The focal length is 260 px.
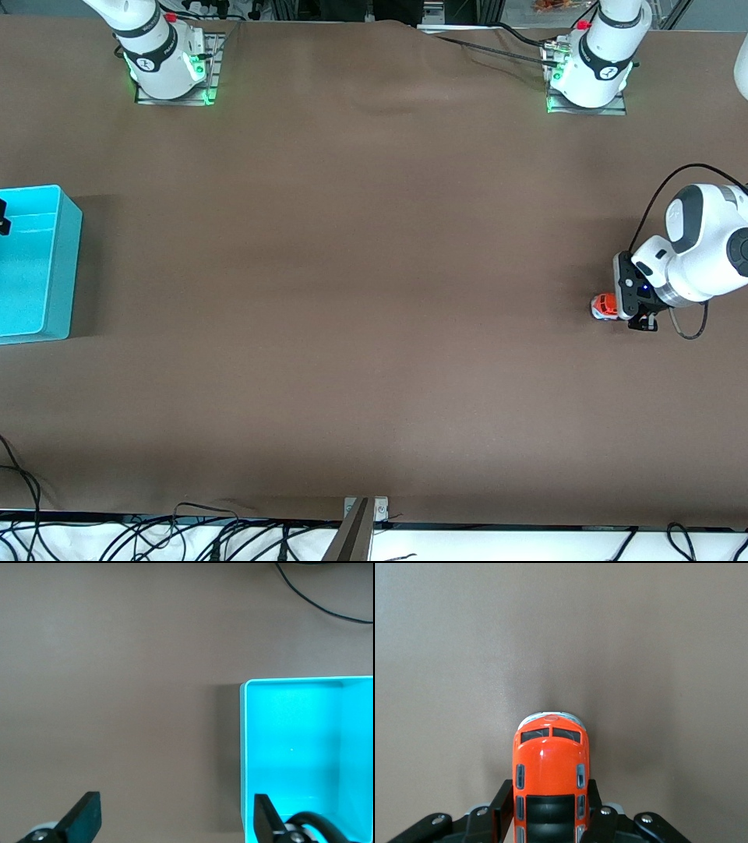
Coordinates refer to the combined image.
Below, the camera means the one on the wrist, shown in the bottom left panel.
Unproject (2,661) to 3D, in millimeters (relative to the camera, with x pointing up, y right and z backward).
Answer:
(86, -382, -554)

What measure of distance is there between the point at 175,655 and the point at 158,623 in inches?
2.90

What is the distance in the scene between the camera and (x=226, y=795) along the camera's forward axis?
56.7 cm

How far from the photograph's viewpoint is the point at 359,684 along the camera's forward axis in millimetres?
488

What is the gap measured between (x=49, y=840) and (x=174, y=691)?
45.2 cm

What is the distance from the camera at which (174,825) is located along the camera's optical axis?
57.6cm

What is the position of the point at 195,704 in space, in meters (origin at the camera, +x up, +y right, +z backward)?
(-0.003, 0.019, -0.551)

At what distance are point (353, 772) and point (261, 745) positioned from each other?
7.41 inches

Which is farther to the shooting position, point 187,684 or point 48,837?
point 187,684

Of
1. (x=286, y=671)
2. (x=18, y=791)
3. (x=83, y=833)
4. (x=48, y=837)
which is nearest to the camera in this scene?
(x=48, y=837)

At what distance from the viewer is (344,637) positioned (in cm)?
53.0

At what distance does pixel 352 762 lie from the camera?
513 millimetres

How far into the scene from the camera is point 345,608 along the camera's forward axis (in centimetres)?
52.5

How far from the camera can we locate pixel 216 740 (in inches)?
21.92

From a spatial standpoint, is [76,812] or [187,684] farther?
[187,684]

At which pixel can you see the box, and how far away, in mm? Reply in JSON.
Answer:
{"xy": [310, 743], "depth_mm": 547}

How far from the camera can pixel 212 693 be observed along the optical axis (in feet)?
1.80

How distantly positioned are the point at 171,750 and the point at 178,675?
0.16 meters
